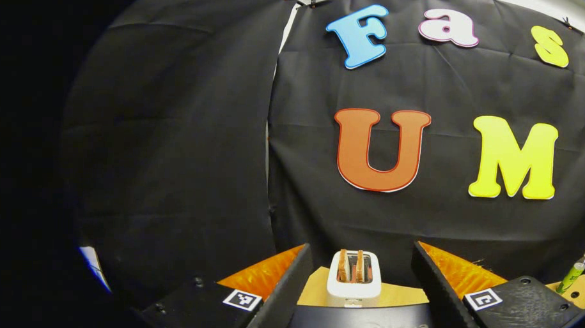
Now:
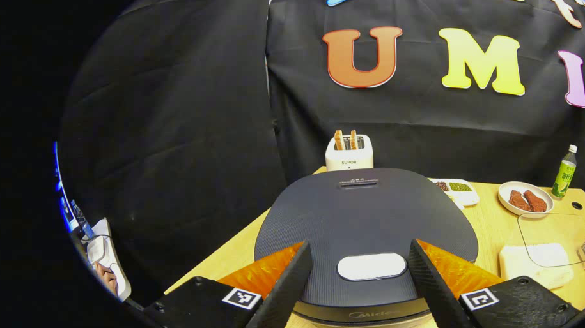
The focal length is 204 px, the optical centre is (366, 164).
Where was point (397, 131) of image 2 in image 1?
[409, 241]
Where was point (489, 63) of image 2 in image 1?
[523, 163]
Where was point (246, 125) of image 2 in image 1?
[239, 207]
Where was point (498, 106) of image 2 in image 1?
[523, 214]
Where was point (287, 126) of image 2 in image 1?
[285, 214]
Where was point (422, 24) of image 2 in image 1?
[455, 108]
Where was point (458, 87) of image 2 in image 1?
[485, 196]
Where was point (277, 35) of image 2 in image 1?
[283, 100]
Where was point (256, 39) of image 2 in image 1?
[260, 103]
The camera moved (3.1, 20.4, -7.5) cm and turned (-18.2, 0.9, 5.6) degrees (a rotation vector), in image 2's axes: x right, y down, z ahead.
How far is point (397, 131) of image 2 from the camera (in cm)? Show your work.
In image 1: (409, 241)
Lens distortion: too large to triangulate
Estimated depth ≈ 71.7 cm
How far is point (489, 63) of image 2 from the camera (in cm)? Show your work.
In image 1: (523, 163)
Lens distortion: too large to triangulate
Estimated depth ≈ 54.1 cm
